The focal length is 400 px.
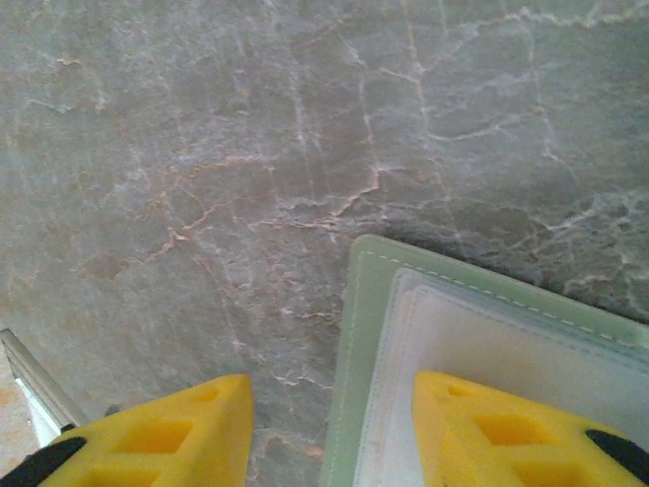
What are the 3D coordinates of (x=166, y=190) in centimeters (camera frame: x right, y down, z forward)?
(-6.5, -2.0, 16.0)

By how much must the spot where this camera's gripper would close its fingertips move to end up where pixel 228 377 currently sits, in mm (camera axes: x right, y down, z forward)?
(-22, -5, -7)

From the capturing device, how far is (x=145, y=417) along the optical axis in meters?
0.071

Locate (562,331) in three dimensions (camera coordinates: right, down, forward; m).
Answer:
(0.047, 0.018, 0.079)

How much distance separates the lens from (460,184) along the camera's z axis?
85mm

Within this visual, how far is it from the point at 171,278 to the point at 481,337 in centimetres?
13.8

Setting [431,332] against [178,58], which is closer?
[431,332]

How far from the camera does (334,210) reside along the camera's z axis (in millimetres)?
109

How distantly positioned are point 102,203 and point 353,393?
0.527 feet

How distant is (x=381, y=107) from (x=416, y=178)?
1.8 centimetres

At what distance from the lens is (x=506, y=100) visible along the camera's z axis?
0.075 meters

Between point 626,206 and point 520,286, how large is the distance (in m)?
0.024

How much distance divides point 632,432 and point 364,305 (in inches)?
2.51

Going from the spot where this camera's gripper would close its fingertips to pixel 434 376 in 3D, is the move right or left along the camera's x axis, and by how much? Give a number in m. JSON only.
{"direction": "right", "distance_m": 0.022}

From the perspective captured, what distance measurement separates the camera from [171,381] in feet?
0.706

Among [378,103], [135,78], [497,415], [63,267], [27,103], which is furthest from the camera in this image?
[63,267]

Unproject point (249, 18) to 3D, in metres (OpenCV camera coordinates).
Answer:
(-0.021, -0.060, 0.107)

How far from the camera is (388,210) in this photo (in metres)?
0.098

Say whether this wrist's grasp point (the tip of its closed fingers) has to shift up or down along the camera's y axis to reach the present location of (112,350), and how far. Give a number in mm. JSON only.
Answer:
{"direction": "down", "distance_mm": 38}

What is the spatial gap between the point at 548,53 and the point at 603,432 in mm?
64

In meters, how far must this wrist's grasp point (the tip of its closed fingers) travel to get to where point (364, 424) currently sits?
0.044

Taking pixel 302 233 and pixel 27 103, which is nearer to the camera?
pixel 302 233

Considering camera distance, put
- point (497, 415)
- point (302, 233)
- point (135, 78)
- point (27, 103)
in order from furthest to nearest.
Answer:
1. point (27, 103)
2. point (135, 78)
3. point (302, 233)
4. point (497, 415)

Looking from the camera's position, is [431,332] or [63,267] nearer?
[431,332]

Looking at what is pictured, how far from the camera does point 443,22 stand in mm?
77

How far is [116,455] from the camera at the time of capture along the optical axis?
2.37 inches

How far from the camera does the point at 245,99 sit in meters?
0.117
